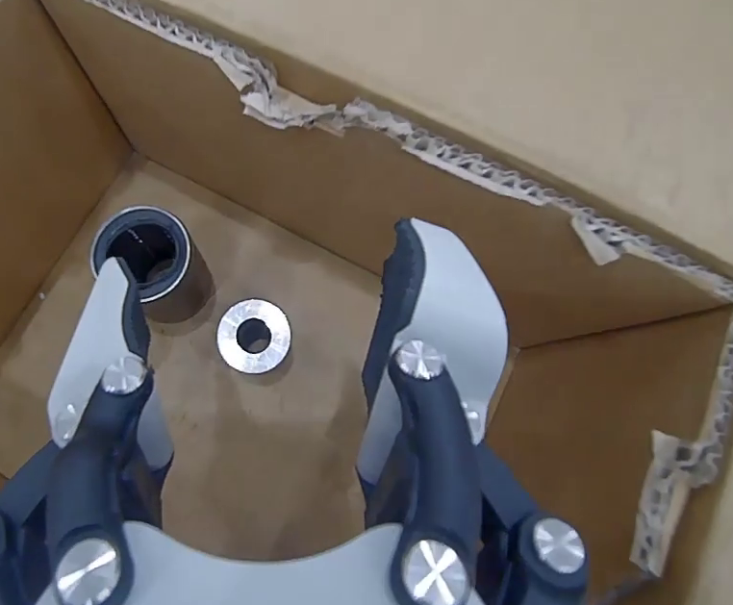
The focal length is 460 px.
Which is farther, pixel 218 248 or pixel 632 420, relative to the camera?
pixel 218 248

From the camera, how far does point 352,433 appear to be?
27.7 cm

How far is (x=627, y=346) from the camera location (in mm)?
206

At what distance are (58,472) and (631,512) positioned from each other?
0.165 meters

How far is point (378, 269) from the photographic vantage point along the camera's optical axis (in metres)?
0.285

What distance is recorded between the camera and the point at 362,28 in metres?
0.144

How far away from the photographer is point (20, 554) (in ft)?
0.216

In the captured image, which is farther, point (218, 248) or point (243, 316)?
point (218, 248)

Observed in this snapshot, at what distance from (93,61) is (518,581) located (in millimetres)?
249

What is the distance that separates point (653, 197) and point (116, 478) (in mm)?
163

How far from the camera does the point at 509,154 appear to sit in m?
0.149

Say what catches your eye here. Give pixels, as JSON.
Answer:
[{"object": "flat metal ring", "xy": [254, 337]}, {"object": "black cylinder", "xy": [162, 259]}]

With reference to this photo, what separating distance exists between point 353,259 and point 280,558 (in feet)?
0.577

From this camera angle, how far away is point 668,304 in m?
0.179

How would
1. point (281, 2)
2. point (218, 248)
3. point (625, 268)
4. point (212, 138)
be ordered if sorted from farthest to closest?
point (218, 248), point (212, 138), point (625, 268), point (281, 2)

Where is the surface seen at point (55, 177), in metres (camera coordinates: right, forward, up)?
(-0.175, 0.227, 0.069)

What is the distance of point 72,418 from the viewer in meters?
0.081

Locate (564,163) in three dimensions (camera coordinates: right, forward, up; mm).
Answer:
(61, 149, 44)
